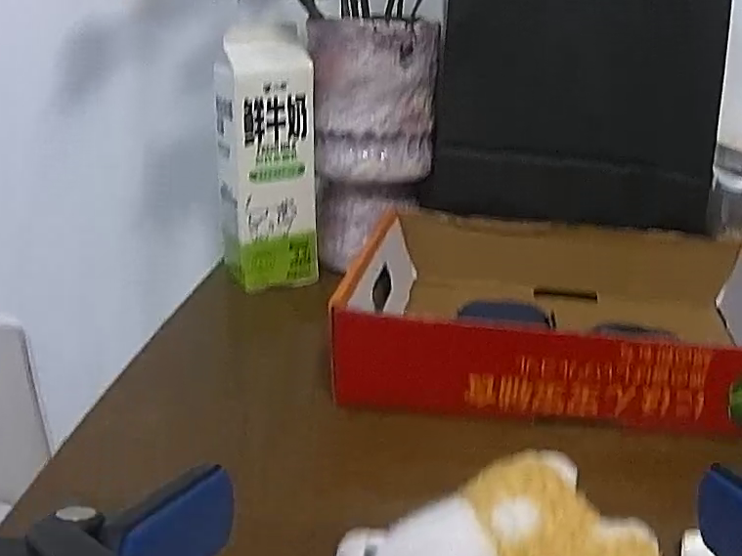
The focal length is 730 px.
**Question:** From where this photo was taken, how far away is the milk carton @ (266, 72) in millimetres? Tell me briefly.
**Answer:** Maybe 578mm.

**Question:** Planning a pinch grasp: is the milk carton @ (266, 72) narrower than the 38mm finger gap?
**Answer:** Nope.

